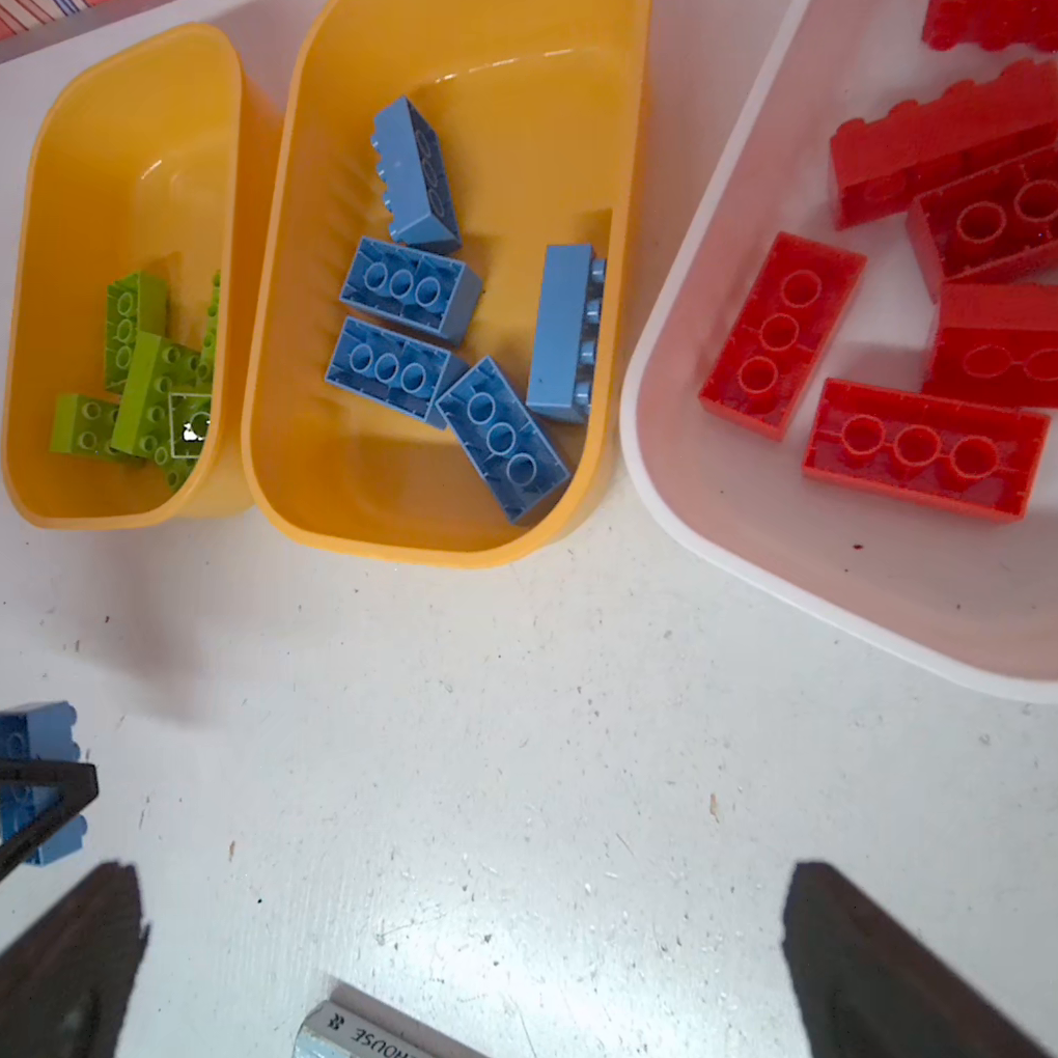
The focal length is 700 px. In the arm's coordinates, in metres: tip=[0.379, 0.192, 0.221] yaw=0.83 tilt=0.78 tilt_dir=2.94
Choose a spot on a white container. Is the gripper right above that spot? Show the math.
White container: pixel (1028, 608)
Where the gripper would land: (685, 730)
Offset right in the picture ≈ 0.112 m
Offset up in the picture ≈ 0.042 m
Picture right, in the arm's axes = (cos(yaw), sin(yaw)) = (cos(0.83), sin(0.83)) = (0.675, 0.738)
Picture up, in the arm's axes = (-sin(yaw), cos(yaw)) = (-0.738, 0.675)
Move = offset right × picture right + offset up × picture up = 0.112 × (0.675, 0.738) + 0.042 × (-0.738, 0.675) = (0.045, 0.111) m
Goal = tip + move = (0.379, 0.192) + (0.045, 0.111) = (0.424, 0.303) m
Length of the move = √(0.045² + 0.111²) = 0.120 m
Lined up (within 0.02 m)? 0.120 ≥ 0.02, so no
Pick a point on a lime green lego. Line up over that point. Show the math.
Lime green lego: pixel (136, 297)
Where the gripper would land: (685, 730)
Offset right in the picture ≈ -0.299 m
Offset up in the picture ≈ 0.224 m
Picture right, in the arm's axes = (cos(yaw), sin(yaw)) = (cos(0.83), sin(0.83)) = (0.675, 0.738)
Picture up, in the arm's axes = (-sin(yaw), cos(yaw)) = (-0.738, 0.675)
Move = offset right × picture right + offset up × picture up = -0.299 × (0.675, 0.738) + 0.224 × (-0.738, 0.675) = (-0.367, -0.069) m
Goal = tip + move = (0.379, 0.192) + (-0.367, -0.069) = (0.012, 0.123) m
Length of the move = √((-0.367)² + (-0.069)²) = 0.373 m
Already lined up (within 0.02 m)? 0.373 ≥ 0.02, so no
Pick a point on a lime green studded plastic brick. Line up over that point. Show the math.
Lime green studded plastic brick: pixel (81, 432)
Where the gripper would land: (685, 730)
Offset right in the picture ≈ -0.307 m
Offset up in the picture ≈ 0.142 m
Picture right, in the arm's axes = (cos(yaw), sin(yaw)) = (cos(0.83), sin(0.83)) = (0.675, 0.738)
Picture up, in the arm's axes = (-sin(yaw), cos(yaw)) = (-0.738, 0.675)
Move = offset right × picture right + offset up × picture up = -0.307 × (0.675, 0.738) + 0.142 × (-0.738, 0.675) = (-0.312, -0.131) m
Goal = tip + move = (0.379, 0.192) + (-0.312, -0.131) = (0.067, 0.061) m
Length of the move = √((-0.312)² + (-0.131)²) = 0.338 m
Already lined up (within 0.02 m)? 0.338 ≥ 0.02, so no
